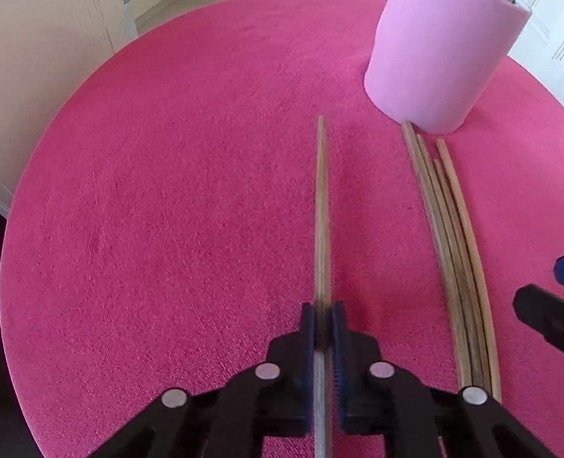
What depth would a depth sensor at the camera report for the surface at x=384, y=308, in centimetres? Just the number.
13.5

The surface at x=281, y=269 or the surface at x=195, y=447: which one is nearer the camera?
surface at x=195, y=447

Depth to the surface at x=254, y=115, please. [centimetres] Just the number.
18.7

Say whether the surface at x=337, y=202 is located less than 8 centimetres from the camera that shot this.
no

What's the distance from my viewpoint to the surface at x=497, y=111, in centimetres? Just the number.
21.1

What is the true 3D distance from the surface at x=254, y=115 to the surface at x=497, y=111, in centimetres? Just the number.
21.8

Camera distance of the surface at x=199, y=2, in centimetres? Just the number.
165.6

